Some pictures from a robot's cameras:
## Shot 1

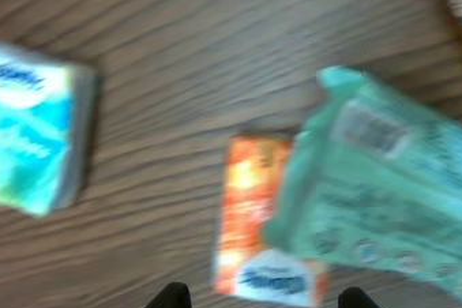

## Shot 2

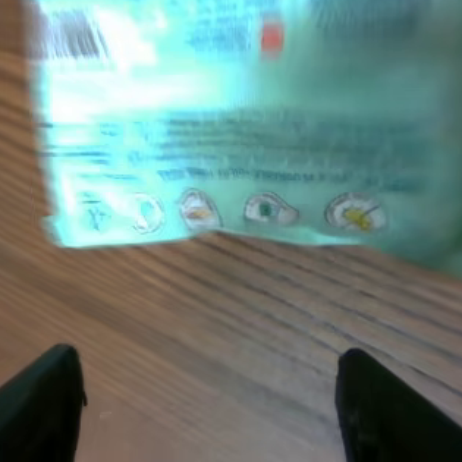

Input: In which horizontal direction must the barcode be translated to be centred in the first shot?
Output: left
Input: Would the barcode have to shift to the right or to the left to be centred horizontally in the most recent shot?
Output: right
